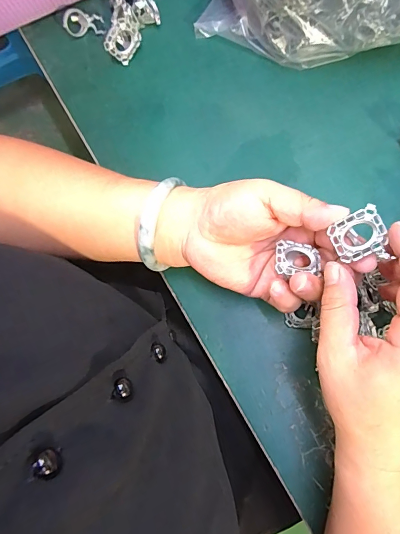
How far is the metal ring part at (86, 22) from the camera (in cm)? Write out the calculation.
Endpoints: (61, 22), (104, 22)
Actual size: about 4.1 cm
Size in the image = 104 - 61 = 43 px
Focal length: about 360 px
Distance from the camera = focal length * actual size / size in the image = 360 * 4.1 / 43 = 34.3 cm
